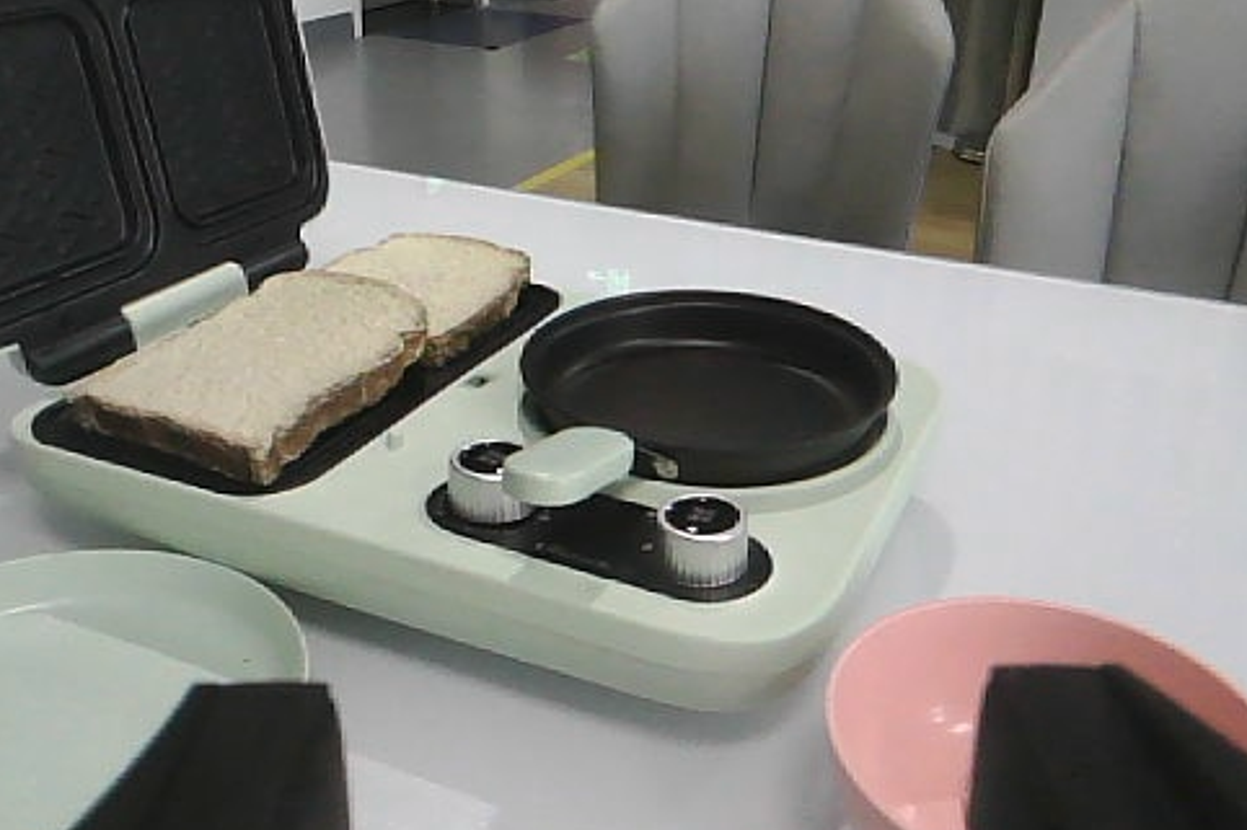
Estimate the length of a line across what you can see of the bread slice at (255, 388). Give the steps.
Actual size ≈ 13.2 cm
Endpoints: (151, 445), (414, 301)
Size in the image = √((414 - 151)² + (445 - 301)²) = 300 px
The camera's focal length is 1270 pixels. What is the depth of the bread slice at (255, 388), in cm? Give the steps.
Depth = focal length × actual size / size in the image = 1270 × 13.2 / 300 = 55.9 cm
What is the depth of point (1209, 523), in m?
0.600
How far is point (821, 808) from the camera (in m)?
0.427
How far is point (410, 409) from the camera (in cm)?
55.0
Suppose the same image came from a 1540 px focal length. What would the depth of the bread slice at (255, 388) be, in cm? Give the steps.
Depth = focal length × actual size / size in the image = 1540 × 13.2 / 300 = 67.8 cm
